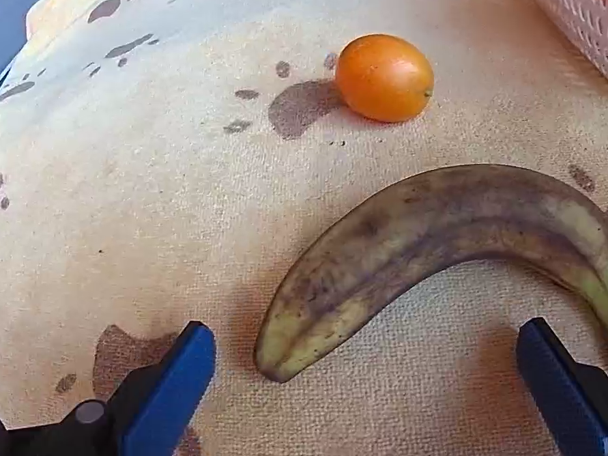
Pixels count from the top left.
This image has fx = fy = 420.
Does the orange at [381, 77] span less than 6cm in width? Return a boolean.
True
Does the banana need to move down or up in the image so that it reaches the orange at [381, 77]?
Up
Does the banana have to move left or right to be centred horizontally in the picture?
Left
